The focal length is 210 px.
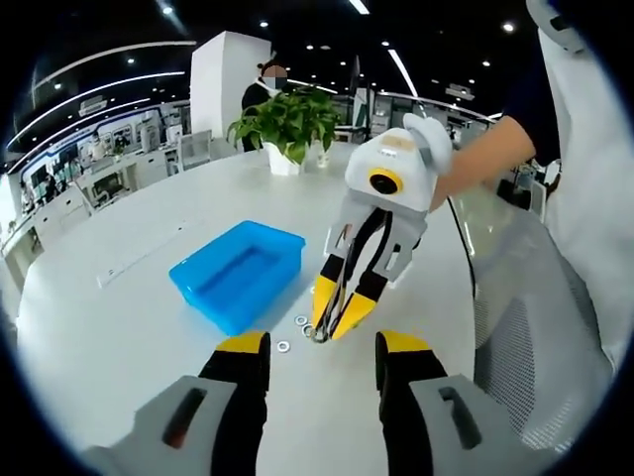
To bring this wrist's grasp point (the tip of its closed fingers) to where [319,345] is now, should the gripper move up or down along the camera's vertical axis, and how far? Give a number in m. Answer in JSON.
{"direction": "down", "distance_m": 0.061}

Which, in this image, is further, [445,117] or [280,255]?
[445,117]

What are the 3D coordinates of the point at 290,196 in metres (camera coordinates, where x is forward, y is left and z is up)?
(0.573, 0.085, 0.117)

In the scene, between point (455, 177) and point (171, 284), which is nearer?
point (455, 177)

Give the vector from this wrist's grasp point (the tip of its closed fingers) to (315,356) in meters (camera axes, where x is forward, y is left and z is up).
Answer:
(0.086, 0.010, -0.069)

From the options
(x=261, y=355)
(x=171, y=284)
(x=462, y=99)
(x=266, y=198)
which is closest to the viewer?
(x=261, y=355)

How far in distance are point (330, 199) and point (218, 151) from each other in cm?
286.7

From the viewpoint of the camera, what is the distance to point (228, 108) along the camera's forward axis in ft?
7.96

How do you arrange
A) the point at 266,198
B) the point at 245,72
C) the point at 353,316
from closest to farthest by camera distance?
1. the point at 353,316
2. the point at 266,198
3. the point at 245,72

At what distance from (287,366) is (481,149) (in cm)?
34.3

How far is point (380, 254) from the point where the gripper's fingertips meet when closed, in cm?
9.0

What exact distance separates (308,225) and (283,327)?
0.25 meters

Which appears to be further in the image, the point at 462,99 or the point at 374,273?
the point at 462,99

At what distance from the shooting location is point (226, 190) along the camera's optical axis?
610mm

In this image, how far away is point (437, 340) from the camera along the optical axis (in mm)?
213

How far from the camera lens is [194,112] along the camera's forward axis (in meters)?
2.58

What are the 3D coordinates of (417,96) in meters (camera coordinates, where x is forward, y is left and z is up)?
(4.264, -2.608, 3.847)

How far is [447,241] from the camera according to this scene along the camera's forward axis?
0.41 m

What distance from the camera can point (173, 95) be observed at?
336.4cm

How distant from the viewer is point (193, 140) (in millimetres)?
1918

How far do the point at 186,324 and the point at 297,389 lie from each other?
0.528ft

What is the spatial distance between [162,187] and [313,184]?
63.3 cm

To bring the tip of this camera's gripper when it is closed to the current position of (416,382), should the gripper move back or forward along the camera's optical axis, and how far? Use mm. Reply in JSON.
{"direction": "back", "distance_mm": 59}

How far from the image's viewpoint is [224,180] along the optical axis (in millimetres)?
702

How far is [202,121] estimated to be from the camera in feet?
8.51

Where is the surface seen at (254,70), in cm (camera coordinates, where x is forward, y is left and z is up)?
(244.6, 108.5, 271.4)

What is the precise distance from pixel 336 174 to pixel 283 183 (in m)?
0.24
